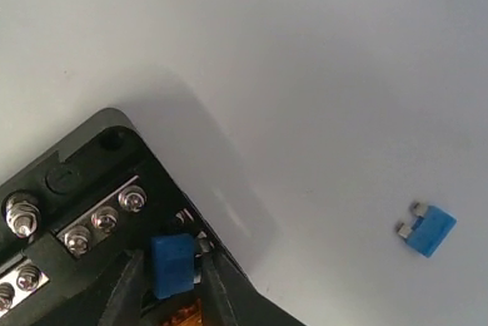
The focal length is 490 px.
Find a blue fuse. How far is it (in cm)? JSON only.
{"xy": [433, 223], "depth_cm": 19.4}
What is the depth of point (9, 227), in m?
0.14
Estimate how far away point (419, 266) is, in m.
0.20
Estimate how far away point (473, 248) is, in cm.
20.7
